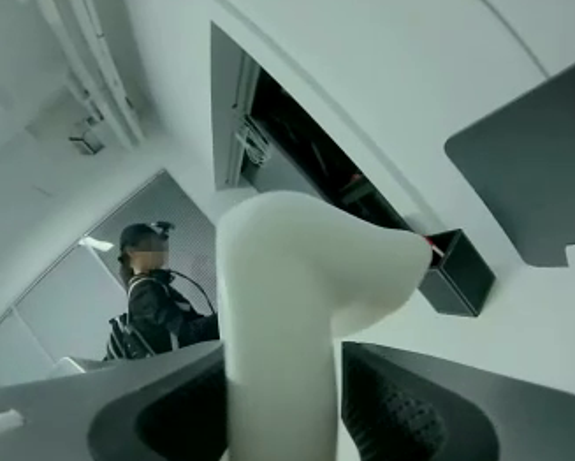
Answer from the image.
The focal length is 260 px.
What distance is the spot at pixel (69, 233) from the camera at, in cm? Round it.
235 centimeters
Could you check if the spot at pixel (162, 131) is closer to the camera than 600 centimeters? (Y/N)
Y
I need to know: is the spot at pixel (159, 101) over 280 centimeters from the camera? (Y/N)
N
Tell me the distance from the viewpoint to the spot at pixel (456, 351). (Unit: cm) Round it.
34 centimeters
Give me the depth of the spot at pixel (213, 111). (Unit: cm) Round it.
132 centimeters
